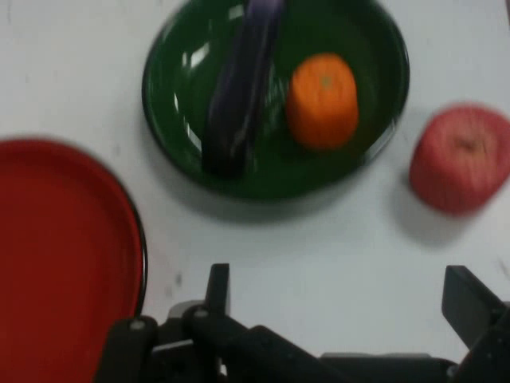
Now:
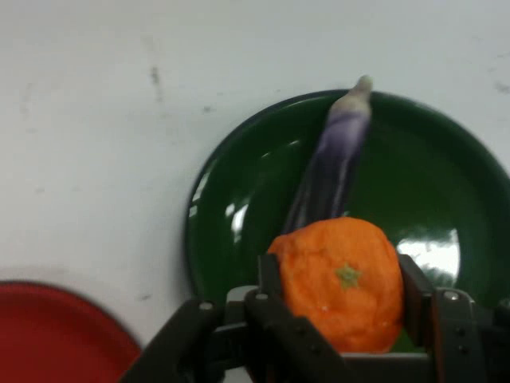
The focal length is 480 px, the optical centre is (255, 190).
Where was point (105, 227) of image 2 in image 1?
[79, 96]
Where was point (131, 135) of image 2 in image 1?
[94, 25]
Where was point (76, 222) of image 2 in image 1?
[55, 94]
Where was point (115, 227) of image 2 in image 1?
[87, 96]
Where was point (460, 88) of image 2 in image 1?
out of view
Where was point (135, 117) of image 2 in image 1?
[96, 11]
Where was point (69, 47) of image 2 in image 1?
out of view
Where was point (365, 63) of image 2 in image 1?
out of view
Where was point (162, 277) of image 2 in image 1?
[127, 128]
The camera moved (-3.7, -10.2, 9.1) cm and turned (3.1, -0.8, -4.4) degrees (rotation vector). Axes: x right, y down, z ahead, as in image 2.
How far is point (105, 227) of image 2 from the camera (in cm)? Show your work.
In image 1: (79, 96)
Lens distortion: small
Without the rotation = (79, 96) rotated by (-3.1, 0.8, 4.4) degrees = (95, 110)
Shift in y = 110 − 227 = -117 px
Pixels from centre = 110 − 190 = -80 px
Depth = (focal length × move down − pixels from centre × move ahead) / shift = (480 × (-10.2) − (-80) × 9.1) / (-117) = (-4896 − (-728)) / (-117) = -4168 / (-117) = 35.6 cm
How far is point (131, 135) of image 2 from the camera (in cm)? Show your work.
In image 1: (94, 25)
Lens distortion: small
Without the rotation = (94, 25) rotated by (-3.1, 0.8, 4.4) degrees = (116, 43)
Shift in y = 43 − 135 = -92 px
Pixels from centre = 43 − 190 = -147 px
Depth = (focal length × move down − pixels from centre × move ahead) / shift = (480 × (-10.2) − (-147) × 9.1) / (-92) = (-4896 − (-1337.7)) / (-92) = -3558.3 / (-92) = 38.7 cm
